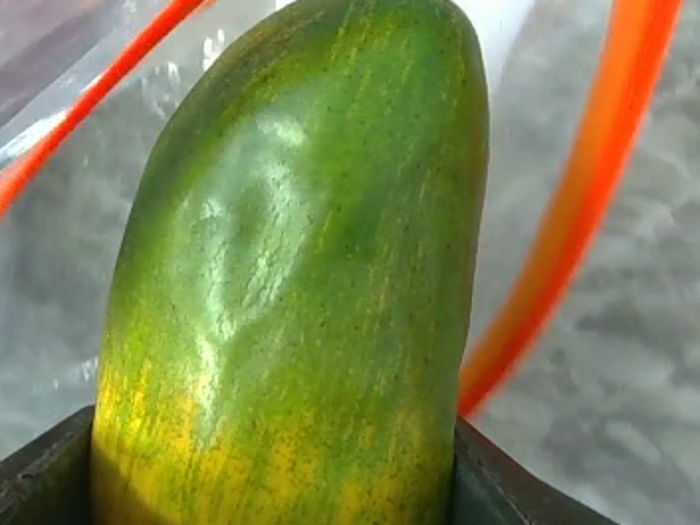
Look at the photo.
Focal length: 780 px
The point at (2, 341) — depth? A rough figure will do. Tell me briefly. Depth: 12 inches.
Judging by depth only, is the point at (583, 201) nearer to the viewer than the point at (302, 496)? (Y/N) N
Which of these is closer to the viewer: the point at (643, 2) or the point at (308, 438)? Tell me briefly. The point at (308, 438), I think.
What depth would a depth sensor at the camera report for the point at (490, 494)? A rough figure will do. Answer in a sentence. I'd say 4 inches.
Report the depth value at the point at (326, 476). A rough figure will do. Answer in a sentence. That's 4 inches.
